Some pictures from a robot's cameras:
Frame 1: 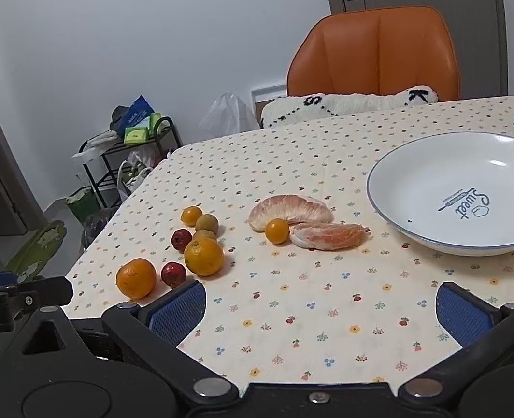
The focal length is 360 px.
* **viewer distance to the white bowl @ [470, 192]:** 32.2 centimetres
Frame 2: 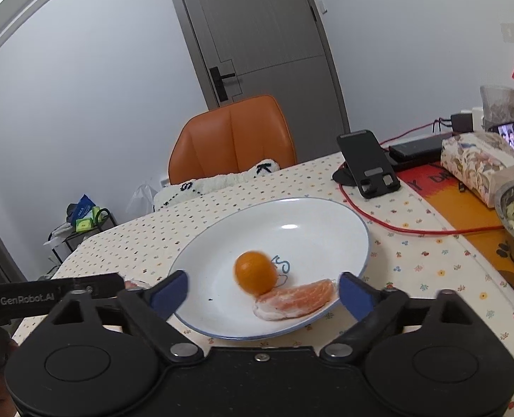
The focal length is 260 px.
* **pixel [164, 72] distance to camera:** 147.3 centimetres
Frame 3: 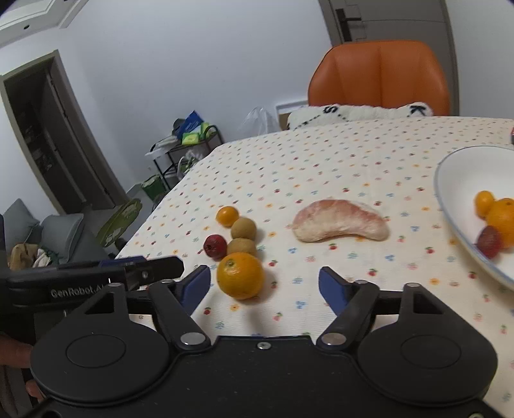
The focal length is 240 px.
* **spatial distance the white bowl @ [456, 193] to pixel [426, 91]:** 51.6 centimetres
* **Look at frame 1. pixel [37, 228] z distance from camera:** 252.5 centimetres
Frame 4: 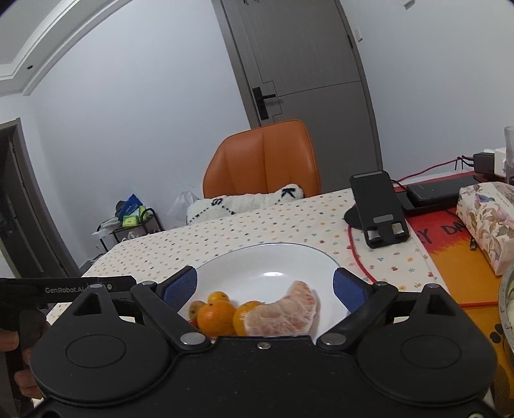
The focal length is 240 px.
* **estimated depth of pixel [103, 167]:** 180.3 centimetres
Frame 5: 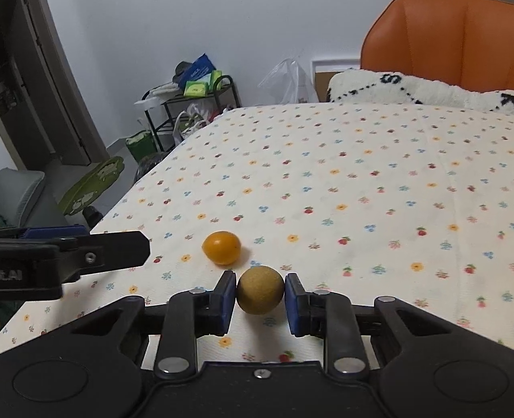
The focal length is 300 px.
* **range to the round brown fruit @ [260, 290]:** 12.7 centimetres
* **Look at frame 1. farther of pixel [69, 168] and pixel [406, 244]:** Pixel [69, 168]
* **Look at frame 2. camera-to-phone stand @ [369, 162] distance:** 36.2 centimetres
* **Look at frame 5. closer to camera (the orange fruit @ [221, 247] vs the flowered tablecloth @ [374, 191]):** The orange fruit
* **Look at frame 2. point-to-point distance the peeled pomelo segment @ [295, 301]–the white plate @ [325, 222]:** 11.6 centimetres
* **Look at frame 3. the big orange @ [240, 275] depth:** 17.5 centimetres
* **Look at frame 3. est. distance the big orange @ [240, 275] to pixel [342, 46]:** 83.7 centimetres
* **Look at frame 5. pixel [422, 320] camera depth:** 7.4 centimetres
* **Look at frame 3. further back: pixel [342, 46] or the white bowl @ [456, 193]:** Pixel [342, 46]
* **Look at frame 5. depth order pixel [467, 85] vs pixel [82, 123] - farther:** Pixel [82, 123]
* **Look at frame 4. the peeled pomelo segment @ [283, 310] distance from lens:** 19.4 centimetres
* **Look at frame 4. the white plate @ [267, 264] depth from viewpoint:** 29.2 centimetres
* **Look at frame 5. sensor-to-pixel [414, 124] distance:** 30.0 centimetres
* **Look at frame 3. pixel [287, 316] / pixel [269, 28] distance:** 168.0 centimetres
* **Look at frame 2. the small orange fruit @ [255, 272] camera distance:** 22.4 centimetres
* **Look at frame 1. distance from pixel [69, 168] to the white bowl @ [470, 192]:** 268.9 centimetres
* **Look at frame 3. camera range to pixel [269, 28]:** 124.5 centimetres
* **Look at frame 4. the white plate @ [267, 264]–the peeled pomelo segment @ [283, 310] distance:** 10.1 centimetres
